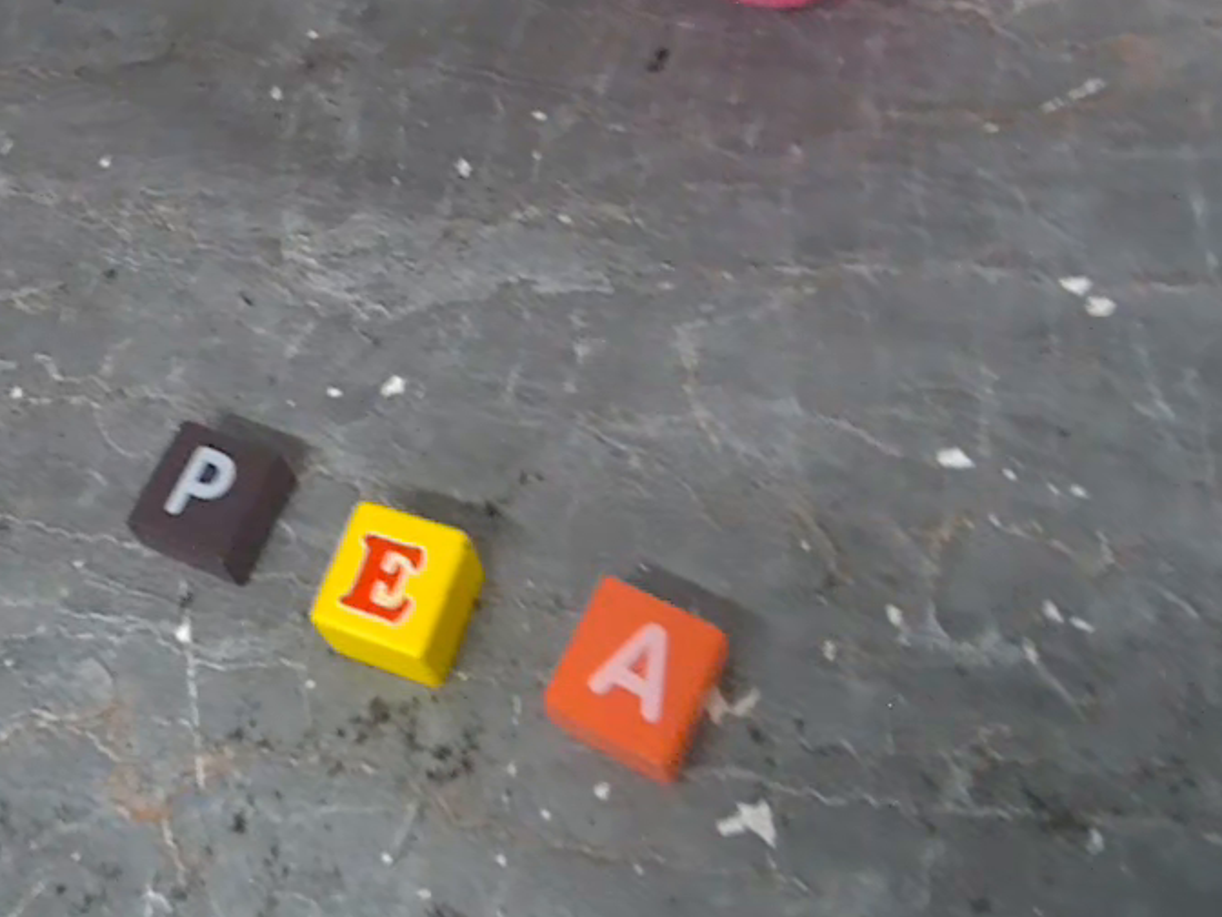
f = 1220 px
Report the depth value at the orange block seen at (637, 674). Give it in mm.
254 millimeters
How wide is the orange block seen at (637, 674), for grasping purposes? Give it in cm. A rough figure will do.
3 centimeters
